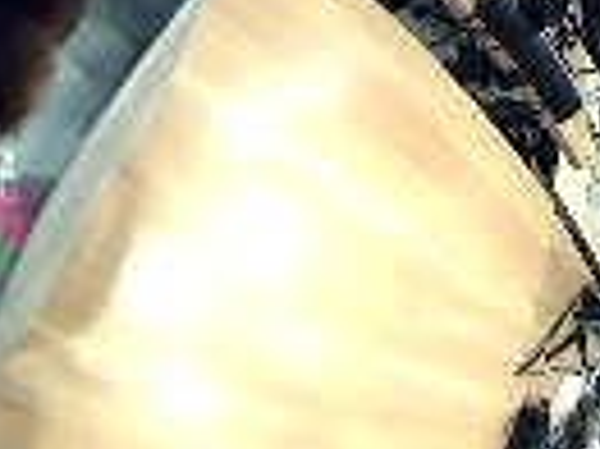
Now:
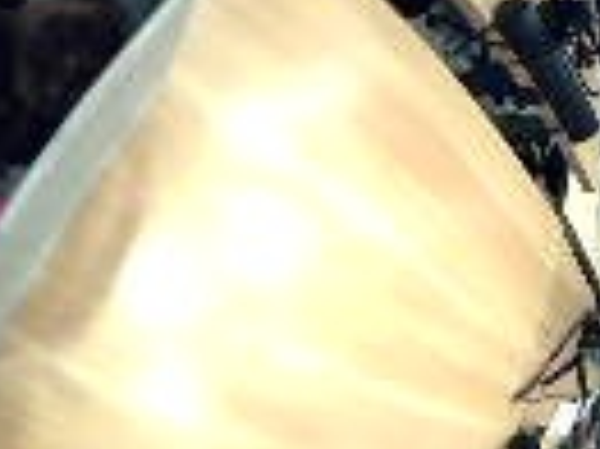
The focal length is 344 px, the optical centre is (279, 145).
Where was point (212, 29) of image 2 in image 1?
[209, 31]
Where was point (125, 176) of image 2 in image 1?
[140, 172]
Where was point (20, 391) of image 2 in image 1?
[48, 383]
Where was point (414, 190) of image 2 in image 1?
[408, 174]
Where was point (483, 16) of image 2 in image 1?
[464, 5]
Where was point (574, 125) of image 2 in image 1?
[557, 104]
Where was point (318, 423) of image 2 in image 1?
[330, 402]
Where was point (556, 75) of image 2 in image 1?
[538, 57]
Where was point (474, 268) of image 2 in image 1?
[470, 247]
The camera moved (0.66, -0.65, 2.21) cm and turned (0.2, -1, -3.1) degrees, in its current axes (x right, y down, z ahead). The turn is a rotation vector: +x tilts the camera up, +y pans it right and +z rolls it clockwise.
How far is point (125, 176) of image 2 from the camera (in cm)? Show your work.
In image 1: (140, 172)
Lens distortion: too large to triangulate
Depth ~ 28.1 cm
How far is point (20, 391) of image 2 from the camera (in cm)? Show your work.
In image 1: (48, 383)
Lens distortion: too large to triangulate
Depth ~ 21.0 cm
